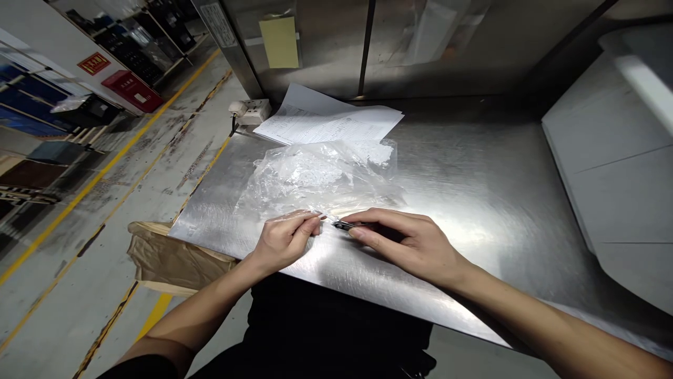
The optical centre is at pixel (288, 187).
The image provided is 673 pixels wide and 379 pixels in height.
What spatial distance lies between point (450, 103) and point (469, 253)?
38.7cm

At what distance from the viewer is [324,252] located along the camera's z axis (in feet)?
0.886

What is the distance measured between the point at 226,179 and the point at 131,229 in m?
0.494

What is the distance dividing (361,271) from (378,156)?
0.269 m

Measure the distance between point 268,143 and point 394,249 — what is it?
0.394 metres

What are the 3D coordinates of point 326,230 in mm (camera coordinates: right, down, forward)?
(66, 101, 287)

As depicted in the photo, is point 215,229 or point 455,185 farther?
point 215,229

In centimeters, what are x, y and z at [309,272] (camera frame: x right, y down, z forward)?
(3.2, 18.1, 26.0)

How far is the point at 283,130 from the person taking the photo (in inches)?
16.79

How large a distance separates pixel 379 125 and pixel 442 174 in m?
0.185

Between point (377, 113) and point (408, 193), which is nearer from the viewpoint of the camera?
point (408, 193)

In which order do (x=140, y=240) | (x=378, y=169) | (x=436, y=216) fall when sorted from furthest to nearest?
(x=140, y=240)
(x=378, y=169)
(x=436, y=216)

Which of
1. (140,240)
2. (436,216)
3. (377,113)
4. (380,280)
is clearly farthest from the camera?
(140,240)

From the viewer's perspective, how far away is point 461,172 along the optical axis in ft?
0.924

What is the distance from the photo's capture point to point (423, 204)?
0.886ft

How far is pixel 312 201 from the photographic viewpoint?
0.310 m

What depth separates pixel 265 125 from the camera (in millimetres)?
447

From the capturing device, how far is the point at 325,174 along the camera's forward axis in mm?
335

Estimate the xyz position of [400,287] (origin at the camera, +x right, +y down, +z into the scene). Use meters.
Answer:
(0.154, 0.185, 0.226)

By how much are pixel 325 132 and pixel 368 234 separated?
0.317m

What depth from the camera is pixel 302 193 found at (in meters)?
0.328

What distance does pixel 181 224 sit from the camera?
370mm
